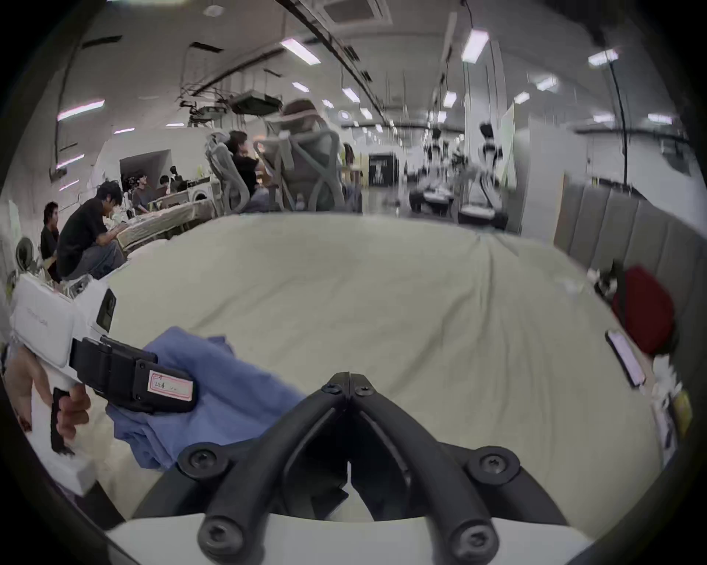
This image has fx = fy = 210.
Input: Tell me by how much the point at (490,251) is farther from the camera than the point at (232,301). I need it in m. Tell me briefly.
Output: Something like 0.24 m.
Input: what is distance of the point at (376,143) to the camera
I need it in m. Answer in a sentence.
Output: The depth is 6.14 m.
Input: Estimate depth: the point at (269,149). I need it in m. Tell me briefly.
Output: 0.95 m.
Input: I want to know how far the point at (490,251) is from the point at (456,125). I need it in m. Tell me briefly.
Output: Straight line: 7.34 m.
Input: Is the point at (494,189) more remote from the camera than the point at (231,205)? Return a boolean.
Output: true
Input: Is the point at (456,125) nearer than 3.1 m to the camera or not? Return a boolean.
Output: false
